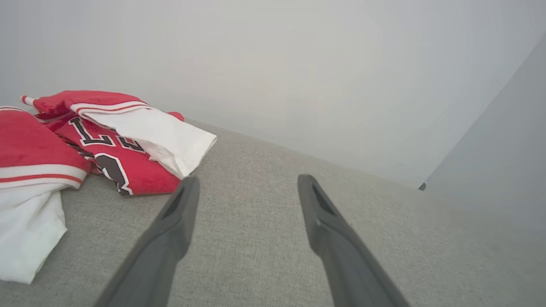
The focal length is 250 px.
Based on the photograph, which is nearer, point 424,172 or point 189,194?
point 189,194

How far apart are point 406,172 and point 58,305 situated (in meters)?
0.79

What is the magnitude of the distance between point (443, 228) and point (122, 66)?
68.1 centimetres

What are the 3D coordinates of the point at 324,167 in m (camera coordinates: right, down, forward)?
(0.085, 0.023, 0.426)

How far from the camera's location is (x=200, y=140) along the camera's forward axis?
0.28 meters

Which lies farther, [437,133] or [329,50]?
[437,133]

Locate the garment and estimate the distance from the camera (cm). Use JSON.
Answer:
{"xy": [55, 168], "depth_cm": 20.7}

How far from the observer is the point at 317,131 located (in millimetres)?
662

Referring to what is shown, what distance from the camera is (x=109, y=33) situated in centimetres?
49.3

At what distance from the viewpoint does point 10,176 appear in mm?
185

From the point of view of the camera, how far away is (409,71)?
1.941 feet

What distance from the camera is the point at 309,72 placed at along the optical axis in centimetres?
57.8

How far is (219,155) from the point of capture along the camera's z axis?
0.35m

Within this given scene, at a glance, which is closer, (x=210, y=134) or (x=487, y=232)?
(x=210, y=134)

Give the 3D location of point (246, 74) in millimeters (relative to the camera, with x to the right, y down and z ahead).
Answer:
(-63, -184, 568)

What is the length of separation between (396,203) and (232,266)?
28.7 centimetres

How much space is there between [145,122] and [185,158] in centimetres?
6.7

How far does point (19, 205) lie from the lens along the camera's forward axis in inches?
7.17
